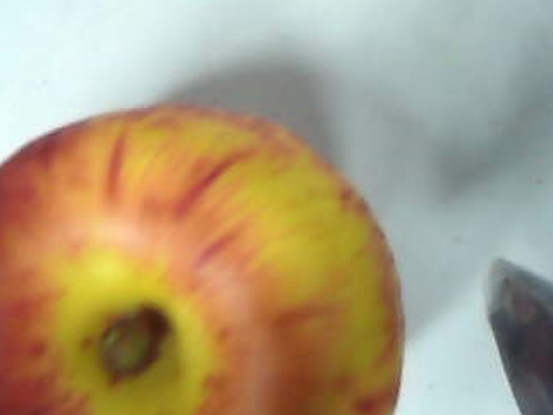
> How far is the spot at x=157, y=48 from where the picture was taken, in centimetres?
14.4 cm
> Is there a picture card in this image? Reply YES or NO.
NO
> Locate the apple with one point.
x=151, y=326
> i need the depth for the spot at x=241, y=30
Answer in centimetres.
14.4 cm
